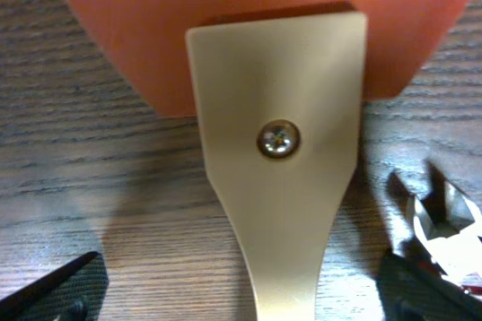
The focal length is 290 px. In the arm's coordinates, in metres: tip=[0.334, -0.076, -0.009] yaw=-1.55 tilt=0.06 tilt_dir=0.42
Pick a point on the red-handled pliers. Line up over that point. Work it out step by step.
Red-handled pliers: at (466, 255)
Going straight down, the gripper lands at: (238, 261)
Offset right in the picture ≈ 0.064 m
Offset up in the picture ≈ 0.013 m
Picture right, in the arm's axes = (cos(yaw), sin(yaw)) = (cos(-1.55), sin(-1.55)) = (0.021, -1.000)
Picture up, in the arm's axes = (-sin(yaw), cos(yaw)) = (1.000, 0.021)
Move = offset right · picture right + offset up · picture up = 0.064 · (0.021, -1.000) + 0.013 · (1.000, 0.021) = (0.014, -0.064) m
New position = tip + move = (0.334, -0.076) + (0.014, -0.064) = (0.348, -0.140) m
Length of the move = √(0.014² + (-0.064)²) = 0.066 m
Already lined up (within 0.02 m)? 0.066 ≥ 0.02, so no
